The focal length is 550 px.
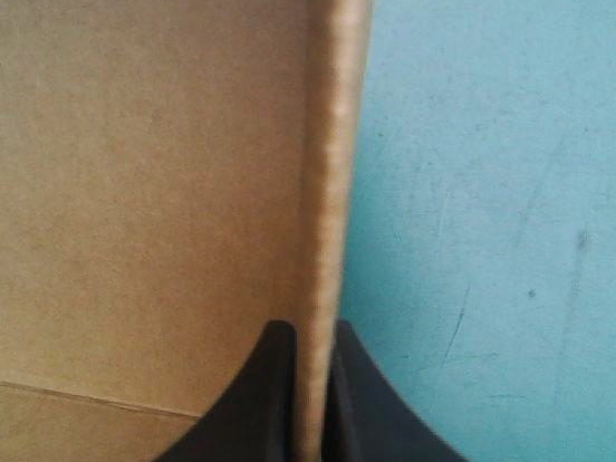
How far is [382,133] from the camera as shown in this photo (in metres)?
0.301

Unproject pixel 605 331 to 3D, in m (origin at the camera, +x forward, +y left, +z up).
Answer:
(0.287, -0.151, -0.051)

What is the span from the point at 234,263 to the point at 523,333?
18.1 centimetres

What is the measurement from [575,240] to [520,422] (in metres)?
0.098

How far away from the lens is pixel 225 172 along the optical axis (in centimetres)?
17.1

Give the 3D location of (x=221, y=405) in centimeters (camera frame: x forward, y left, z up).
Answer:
(8.6, 1.3, -2.7)

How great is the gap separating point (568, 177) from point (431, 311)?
0.328 feet

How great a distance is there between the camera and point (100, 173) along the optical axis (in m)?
0.177

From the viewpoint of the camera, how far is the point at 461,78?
0.298 m

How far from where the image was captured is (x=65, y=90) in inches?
6.71

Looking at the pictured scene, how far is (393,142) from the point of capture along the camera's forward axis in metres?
0.300

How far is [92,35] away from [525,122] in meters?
0.222

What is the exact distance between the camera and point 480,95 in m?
0.297

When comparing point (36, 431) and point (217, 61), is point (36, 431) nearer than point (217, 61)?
No

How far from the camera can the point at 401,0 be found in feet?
0.994

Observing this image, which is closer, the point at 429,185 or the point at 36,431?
the point at 36,431

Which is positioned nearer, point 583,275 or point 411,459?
point 411,459
